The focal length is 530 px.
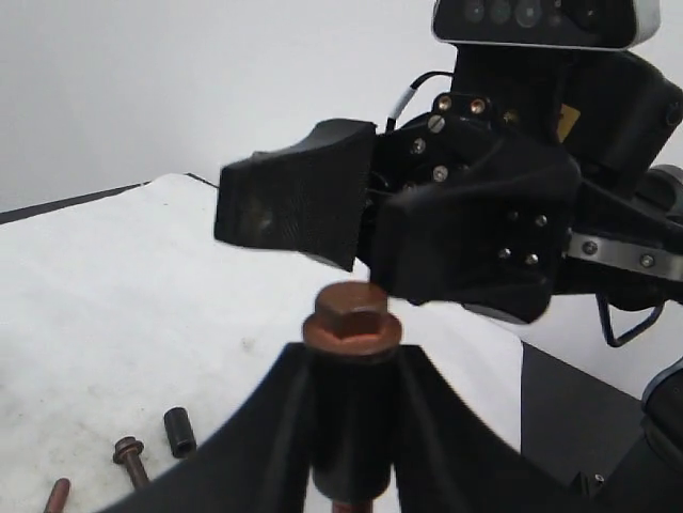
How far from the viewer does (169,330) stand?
50.5 centimetres

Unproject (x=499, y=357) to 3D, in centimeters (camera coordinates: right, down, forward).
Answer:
(20.4, 16.0, 68.5)

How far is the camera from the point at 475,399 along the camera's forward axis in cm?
57.8

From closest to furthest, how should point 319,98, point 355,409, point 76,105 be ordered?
point 355,409
point 319,98
point 76,105

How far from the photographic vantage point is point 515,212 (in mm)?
158

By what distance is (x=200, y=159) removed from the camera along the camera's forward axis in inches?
34.51

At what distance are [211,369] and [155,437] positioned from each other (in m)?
0.094

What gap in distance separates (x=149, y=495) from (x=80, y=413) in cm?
37.8

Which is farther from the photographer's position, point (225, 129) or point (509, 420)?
point (225, 129)

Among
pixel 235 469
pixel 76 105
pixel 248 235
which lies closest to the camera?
pixel 235 469

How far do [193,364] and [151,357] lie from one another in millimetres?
37

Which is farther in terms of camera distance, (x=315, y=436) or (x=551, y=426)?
(x=551, y=426)

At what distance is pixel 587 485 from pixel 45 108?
101.7cm

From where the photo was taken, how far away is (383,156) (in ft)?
0.666

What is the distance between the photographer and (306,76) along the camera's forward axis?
2.502ft

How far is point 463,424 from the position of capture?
0.083 meters

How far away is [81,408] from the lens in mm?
391

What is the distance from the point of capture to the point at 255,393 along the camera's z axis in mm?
92

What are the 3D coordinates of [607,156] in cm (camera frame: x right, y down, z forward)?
(9.6, -2.8, 19.3)

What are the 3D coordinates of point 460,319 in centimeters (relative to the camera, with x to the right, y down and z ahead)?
(16.8, 12.1, 75.0)

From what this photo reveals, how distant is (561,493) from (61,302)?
51.3cm

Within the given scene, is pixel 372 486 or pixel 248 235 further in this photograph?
pixel 248 235

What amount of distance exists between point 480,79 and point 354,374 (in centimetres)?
13.2
